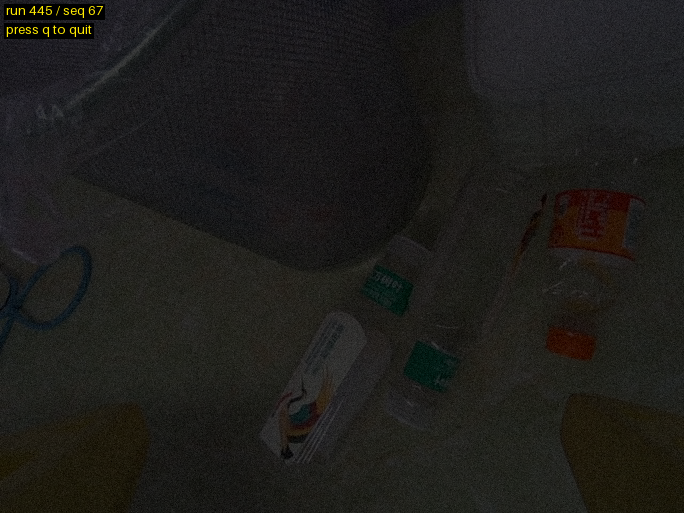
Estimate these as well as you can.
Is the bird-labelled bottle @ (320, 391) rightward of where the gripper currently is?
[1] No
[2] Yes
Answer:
[1]
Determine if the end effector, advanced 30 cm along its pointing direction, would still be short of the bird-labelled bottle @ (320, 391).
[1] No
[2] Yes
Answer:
[1]
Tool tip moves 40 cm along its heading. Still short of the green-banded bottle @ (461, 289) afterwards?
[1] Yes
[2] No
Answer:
[2]
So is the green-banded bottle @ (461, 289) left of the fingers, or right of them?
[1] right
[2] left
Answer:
[1]
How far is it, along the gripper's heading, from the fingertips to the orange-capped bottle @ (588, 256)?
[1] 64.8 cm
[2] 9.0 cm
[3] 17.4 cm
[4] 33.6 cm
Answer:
[3]
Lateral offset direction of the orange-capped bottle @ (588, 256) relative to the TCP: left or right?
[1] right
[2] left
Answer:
[1]
